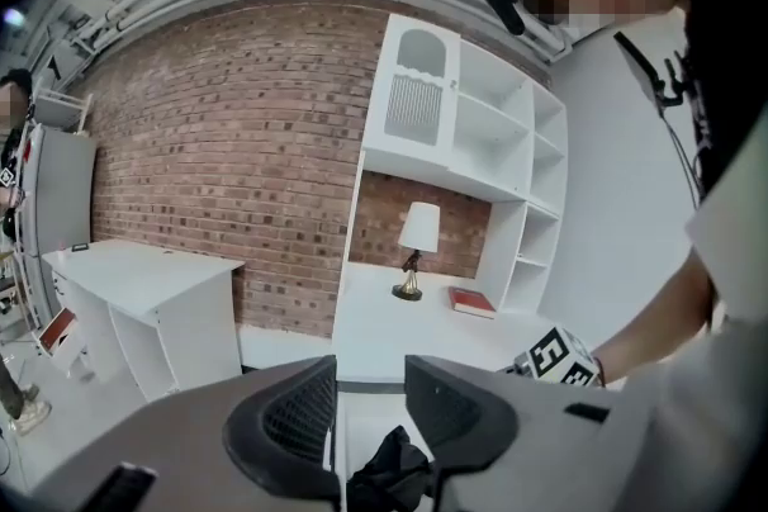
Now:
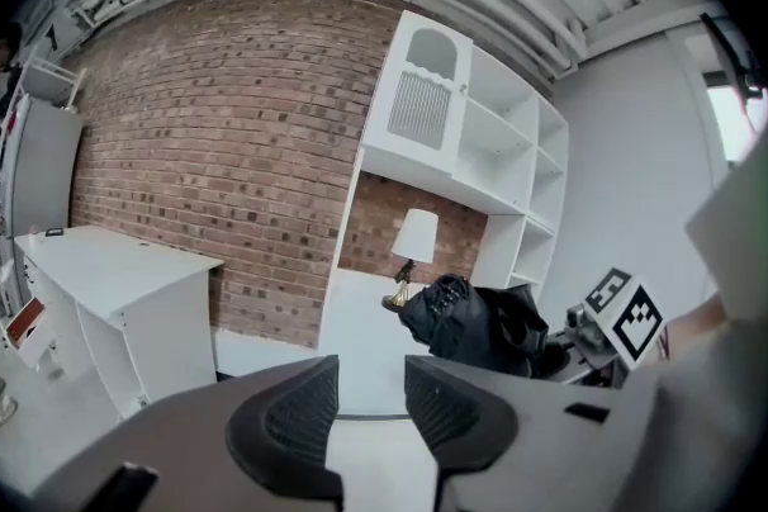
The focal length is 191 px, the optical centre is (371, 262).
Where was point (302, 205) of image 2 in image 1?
[313, 206]
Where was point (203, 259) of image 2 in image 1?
[225, 261]
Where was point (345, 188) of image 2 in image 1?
[351, 187]
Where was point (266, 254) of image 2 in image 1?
[283, 253]
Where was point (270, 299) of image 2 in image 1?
[289, 295]
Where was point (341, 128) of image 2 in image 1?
[343, 132]
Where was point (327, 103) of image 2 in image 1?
[328, 109]
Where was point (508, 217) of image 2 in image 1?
[511, 203]
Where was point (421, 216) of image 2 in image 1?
[422, 208]
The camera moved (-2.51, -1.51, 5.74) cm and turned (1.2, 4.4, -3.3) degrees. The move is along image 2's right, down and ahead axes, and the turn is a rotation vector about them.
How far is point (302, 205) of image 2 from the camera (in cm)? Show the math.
In image 1: (313, 206)
Lens distortion: small
Corrected for the turn = (313, 206) rotated by (-1.2, -4.4, 3.3) degrees = (300, 205)
Shift in x = 300 - 302 = -2 px, too small to triangulate
Depth by eye ~ 80.8 cm
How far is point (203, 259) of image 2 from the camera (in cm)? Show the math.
In image 1: (225, 261)
Lens distortion: too large to triangulate
Depth by eye ~ 72.5 cm
